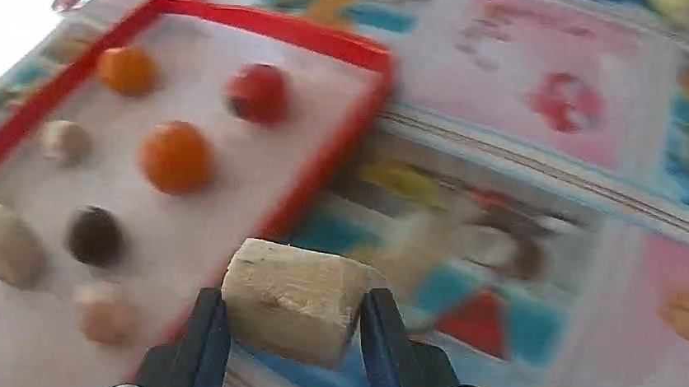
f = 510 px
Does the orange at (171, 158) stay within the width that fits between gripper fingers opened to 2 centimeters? No.
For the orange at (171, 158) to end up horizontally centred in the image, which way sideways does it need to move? right
